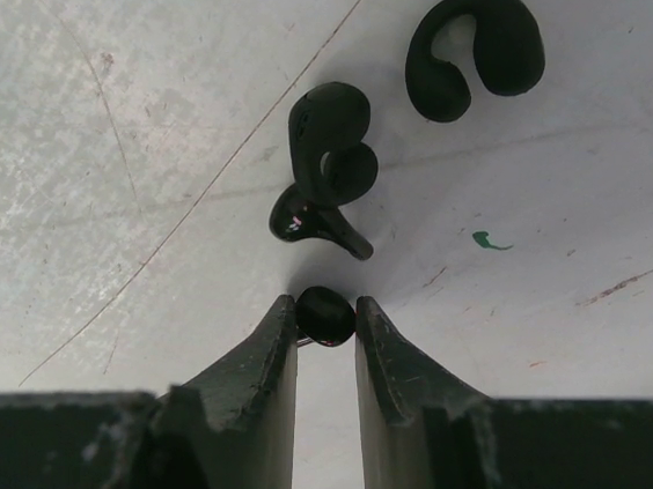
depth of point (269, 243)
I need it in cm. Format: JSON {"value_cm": 13.7}
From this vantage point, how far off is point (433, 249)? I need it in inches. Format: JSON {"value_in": 5.4}
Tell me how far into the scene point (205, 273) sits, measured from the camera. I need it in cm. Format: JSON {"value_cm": 14.4}
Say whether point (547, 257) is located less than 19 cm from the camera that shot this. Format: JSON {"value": true}
